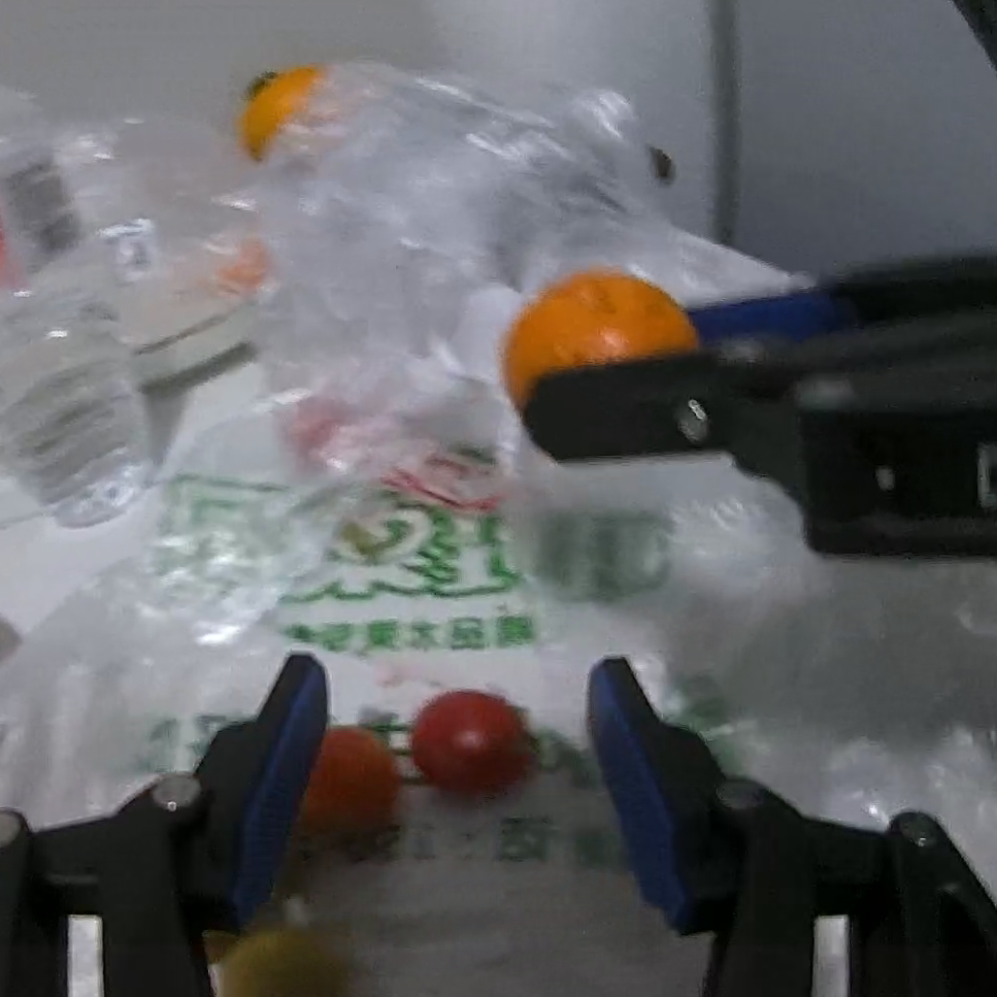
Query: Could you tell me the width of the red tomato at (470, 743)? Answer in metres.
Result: 0.027 m
